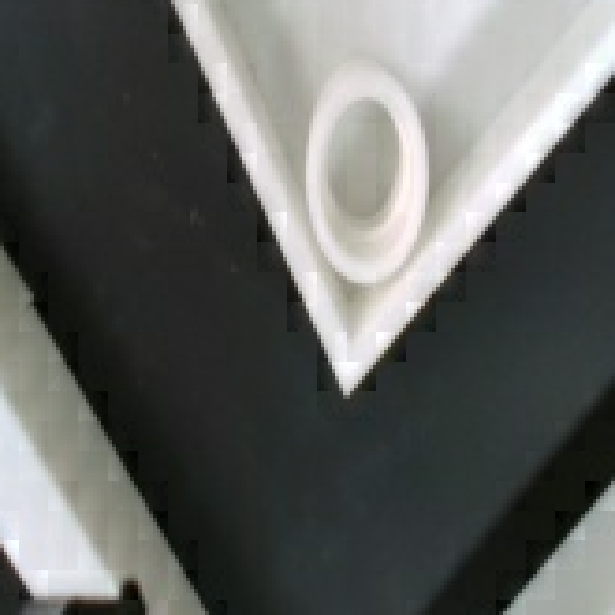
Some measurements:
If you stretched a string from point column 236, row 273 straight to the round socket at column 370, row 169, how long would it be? 1.8 inches
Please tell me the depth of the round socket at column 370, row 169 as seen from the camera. 7.2 inches
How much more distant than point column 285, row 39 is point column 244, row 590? 1.3 inches
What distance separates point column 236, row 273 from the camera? 7.5 inches
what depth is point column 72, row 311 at 7.6 inches
